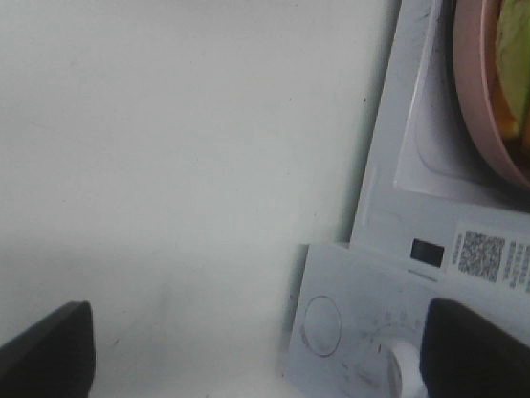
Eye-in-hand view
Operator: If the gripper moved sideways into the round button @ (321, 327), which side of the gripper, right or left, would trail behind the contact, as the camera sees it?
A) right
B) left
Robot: B)
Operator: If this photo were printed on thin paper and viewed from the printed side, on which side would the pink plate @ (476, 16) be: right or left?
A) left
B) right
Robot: B)
